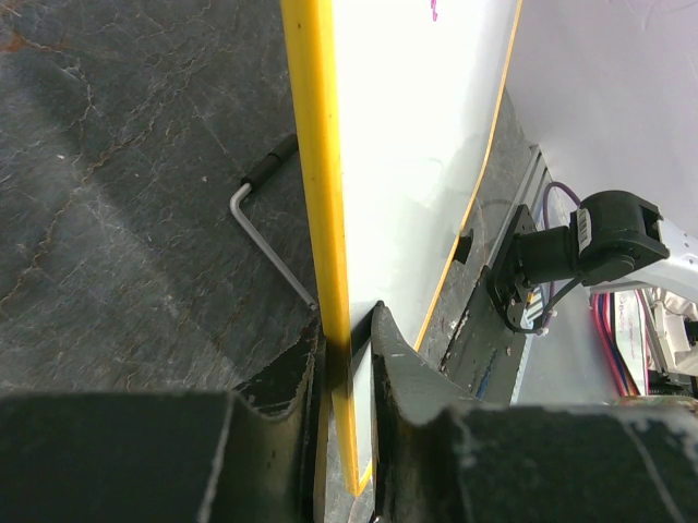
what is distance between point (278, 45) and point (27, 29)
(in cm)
around 14.4 centimeters
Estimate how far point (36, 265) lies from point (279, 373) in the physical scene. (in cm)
around 11.8 centimeters
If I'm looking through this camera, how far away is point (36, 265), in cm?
around 15.3 centimeters
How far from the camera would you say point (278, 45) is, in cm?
around 27.6 centimeters
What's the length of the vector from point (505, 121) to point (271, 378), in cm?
around 62.9 centimeters
